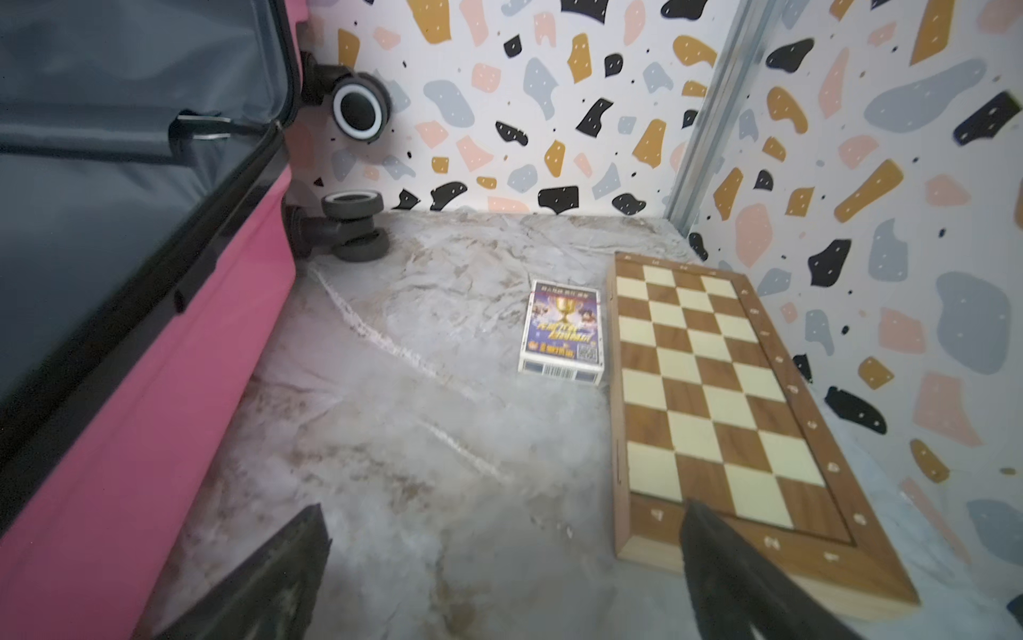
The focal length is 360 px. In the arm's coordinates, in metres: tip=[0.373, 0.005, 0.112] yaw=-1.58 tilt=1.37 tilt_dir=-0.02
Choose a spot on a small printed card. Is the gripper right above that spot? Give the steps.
Small printed card: pixel (562, 341)
Spot straight below the gripper: (488, 633)
Offset right in the picture ≈ 0.046 m
Offset up in the picture ≈ 0.154 m
Picture right, in the arm's axes = (cos(yaw), sin(yaw)) = (cos(-1.58), sin(-1.58)) = (-0.009, -1.000)
Picture up, in the arm's axes = (-sin(yaw), cos(yaw)) = (1.000, -0.009)
Move = offset right * picture right + offset up * picture up = 0.046 * (-0.009, -1.000) + 0.154 * (1.000, -0.009) = (0.154, -0.047) m
New position = tip + move = (0.373, 0.005) + (0.154, -0.047) = (0.527, -0.042) m
Length of the move = sqrt(0.154^2 + (-0.047)^2) = 0.161 m
Lined up (within 0.02 m)? 0.161 >= 0.02, so no
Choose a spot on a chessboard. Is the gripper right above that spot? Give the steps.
Chessboard: pixel (719, 430)
Spot straight below the gripper: (488, 633)
Offset right in the picture ≈ 0.124 m
Offset up in the picture ≈ 0.081 m
Picture right, in the arm's axes = (cos(yaw), sin(yaw)) = (cos(-1.58), sin(-1.58)) = (-0.009, -1.000)
Picture up, in the arm's axes = (-sin(yaw), cos(yaw)) = (1.000, -0.009)
Move = offset right * picture right + offset up * picture up = 0.124 * (-0.009, -1.000) + 0.081 * (1.000, -0.009) = (0.080, -0.125) m
New position = tip + move = (0.373, 0.005) + (0.080, -0.125) = (0.453, -0.120) m
Length of the move = sqrt(0.080^2 + (-0.125)^2) = 0.148 m
Lined up (within 0.02 m)? 0.148 >= 0.02, so no
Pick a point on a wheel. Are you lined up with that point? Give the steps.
Wheel: pixel (346, 205)
Spot straight below the gripper: (488, 633)
Offset right in the picture ≈ -0.138 m
Offset up in the picture ≈ 0.259 m
Picture right, in the arm's axes = (cos(yaw), sin(yaw)) = (cos(-1.58), sin(-1.58)) = (-0.009, -1.000)
Picture up, in the arm's axes = (-sin(yaw), cos(yaw)) = (1.000, -0.009)
Move = offset right * picture right + offset up * picture up = -0.138 * (-0.009, -1.000) + 0.259 * (1.000, -0.009) = (0.260, 0.136) m
New position = tip + move = (0.373, 0.005) + (0.260, 0.136) = (0.633, 0.141) m
Length of the move = sqrt(0.260^2 + 0.136^2) = 0.293 m
Lined up (within 0.02 m)? 0.293 >= 0.02, so no
